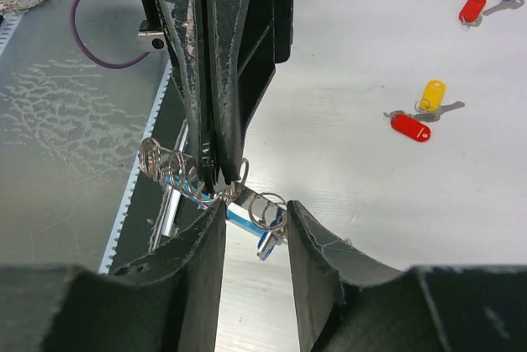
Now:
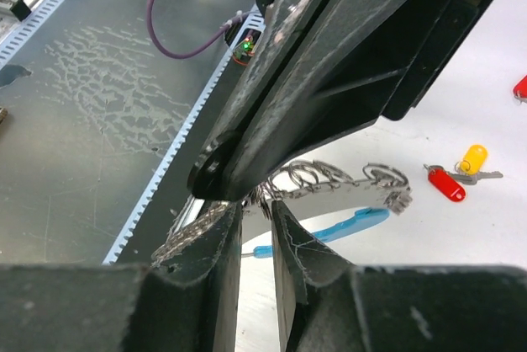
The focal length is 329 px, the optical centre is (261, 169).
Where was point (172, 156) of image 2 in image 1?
[139, 167]
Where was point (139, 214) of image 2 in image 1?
[119, 231]
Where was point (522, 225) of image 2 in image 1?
[493, 148]
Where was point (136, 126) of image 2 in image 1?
[99, 148]
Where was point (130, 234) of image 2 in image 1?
[114, 252]
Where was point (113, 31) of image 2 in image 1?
[59, 62]
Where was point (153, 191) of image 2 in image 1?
[127, 206]
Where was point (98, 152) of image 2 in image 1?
[68, 182]
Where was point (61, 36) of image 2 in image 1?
[11, 80]
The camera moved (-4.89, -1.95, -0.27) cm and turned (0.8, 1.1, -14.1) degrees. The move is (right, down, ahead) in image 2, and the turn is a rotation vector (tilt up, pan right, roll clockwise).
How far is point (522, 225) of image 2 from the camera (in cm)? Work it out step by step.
Match in image 1: (493, 148)
Lens distortion: small
Corrected for the turn = (493, 148) rotated by (-0.8, -1.1, 14.1) degrees = (481, 208)
Parallax in x = 481 - 522 = -41 px
Pixels from centre = 481 - 261 = 220 px
Depth = (focal length * move right - pixels from centre * move ahead) / parallax = (329 * (-4.89) - 220 * (-0.27)) / (-41) = (-1608.81 - (-59.4)) / (-41) = -1549.41 / (-41) = 37.8 cm
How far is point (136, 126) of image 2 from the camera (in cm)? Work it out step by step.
Match in image 1: (99, 148)
Lens distortion: small
Corrected for the turn = (99, 148) rotated by (-0.8, -1.1, 14.1) degrees = (101, 112)
Parallax in x = 101 - 136 = -35 px
Pixels from centre = 101 - 261 = -160 px
Depth = (focal length * move right - pixels from centre * move ahead) / parallax = (329 * (-4.89) - (-160) * (-0.27)) / (-35) = (-1608.81 - 43.2) / (-35) = -1652.01 / (-35) = 47.2 cm
